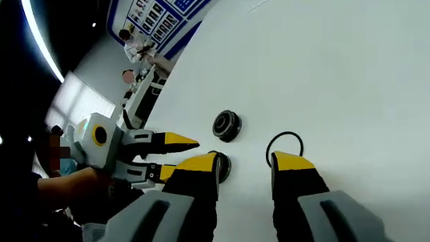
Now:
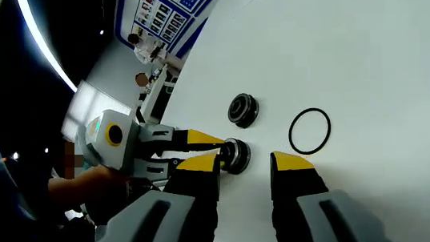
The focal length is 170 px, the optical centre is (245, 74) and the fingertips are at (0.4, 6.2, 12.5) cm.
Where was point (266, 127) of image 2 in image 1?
[247, 142]
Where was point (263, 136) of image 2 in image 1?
[244, 151]
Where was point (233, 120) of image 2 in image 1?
[217, 134]
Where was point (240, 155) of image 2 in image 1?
[222, 167]
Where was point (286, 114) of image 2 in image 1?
[266, 132]
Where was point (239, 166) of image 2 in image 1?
[221, 176]
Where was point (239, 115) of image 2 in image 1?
[222, 130]
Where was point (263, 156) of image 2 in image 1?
[243, 169]
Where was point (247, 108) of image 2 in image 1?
[230, 125]
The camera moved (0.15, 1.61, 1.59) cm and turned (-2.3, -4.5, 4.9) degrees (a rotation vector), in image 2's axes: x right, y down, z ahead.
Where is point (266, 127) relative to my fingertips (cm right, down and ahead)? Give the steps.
Same point in image 1: (247, 142)
Lens distortion: small
Without the rotation = (247, 142) rotated by (2.3, 4.5, -4.9) degrees = (266, 134)
Parallax in y = 134 - 127 = 7 px, too small to triangulate
Depth ~ 18.5 cm
Right of the camera ~ 2.4 cm
Down from the camera ~ 5.9 cm
Offset = (right, down, depth) - fingertips = (2.4, 5.9, 18.5) - (0.4, 6.2, 12.5) = (2.0, -0.3, 6.0) cm
Between the fingers? no
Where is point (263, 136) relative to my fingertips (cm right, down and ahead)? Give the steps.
Same point in image 1: (244, 151)
Lens distortion: small
Without the rotation = (244, 151) rotated by (2.3, 4.5, -4.9) degrees = (263, 142)
Parallax in y = 142 - 136 = 6 px, too small to triangulate
Depth ~ 18.0 cm
Right of the camera ~ 2.0 cm
Down from the camera ~ 6.9 cm
Offset = (right, down, depth) - fingertips = (2.0, 6.9, 18.0) - (0.4, 6.2, 12.5) = (1.6, 0.7, 5.5) cm
Between the fingers? no
